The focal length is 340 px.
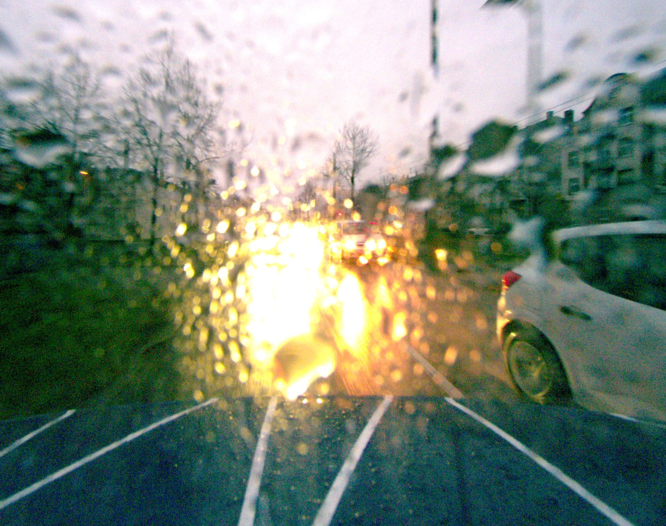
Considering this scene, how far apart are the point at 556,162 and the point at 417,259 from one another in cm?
5298

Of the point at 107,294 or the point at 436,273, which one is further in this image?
the point at 436,273

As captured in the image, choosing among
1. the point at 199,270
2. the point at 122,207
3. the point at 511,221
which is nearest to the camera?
the point at 199,270

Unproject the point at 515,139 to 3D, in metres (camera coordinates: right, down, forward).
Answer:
(31.22, -21.90, 63.94)

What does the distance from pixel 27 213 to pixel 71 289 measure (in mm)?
27167

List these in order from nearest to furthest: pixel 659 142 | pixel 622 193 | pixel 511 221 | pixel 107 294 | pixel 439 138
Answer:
pixel 107 294 → pixel 439 138 → pixel 659 142 → pixel 622 193 → pixel 511 221

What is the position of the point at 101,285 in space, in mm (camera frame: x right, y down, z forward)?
(-6150, 643, 8196)

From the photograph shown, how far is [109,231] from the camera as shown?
26420 millimetres

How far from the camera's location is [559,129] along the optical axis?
55.6 m

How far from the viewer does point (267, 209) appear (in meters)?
14.0

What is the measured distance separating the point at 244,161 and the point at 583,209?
150 feet

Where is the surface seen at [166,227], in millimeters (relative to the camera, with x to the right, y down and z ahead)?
(-18248, -3710, 34347)

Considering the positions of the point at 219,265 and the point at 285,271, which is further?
the point at 285,271

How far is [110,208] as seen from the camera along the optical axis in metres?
26.2

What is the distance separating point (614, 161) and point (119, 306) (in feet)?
171

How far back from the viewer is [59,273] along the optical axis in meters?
9.53

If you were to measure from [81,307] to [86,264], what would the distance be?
741 cm

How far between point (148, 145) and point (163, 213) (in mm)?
21213

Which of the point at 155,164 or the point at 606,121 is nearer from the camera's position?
the point at 155,164

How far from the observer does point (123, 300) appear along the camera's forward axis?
675cm

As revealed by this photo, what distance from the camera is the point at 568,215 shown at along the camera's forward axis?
164 feet

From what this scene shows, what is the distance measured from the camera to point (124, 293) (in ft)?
24.6

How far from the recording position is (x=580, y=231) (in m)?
35.9
